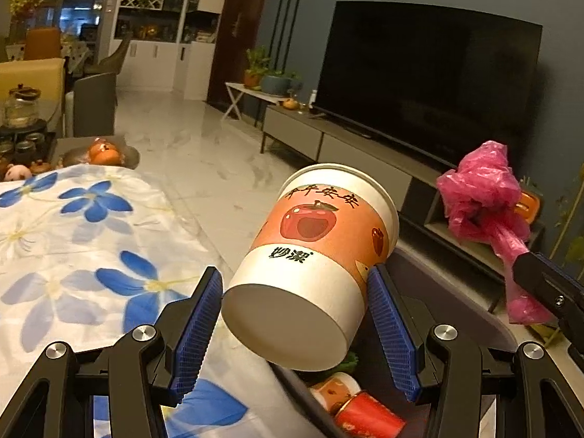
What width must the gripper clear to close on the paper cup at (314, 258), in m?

0.048 m

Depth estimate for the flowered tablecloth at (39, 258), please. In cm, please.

20.8 cm

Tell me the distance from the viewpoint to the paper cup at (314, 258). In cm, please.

10.8 cm

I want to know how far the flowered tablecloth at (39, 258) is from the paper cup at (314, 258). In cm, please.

25.8 cm

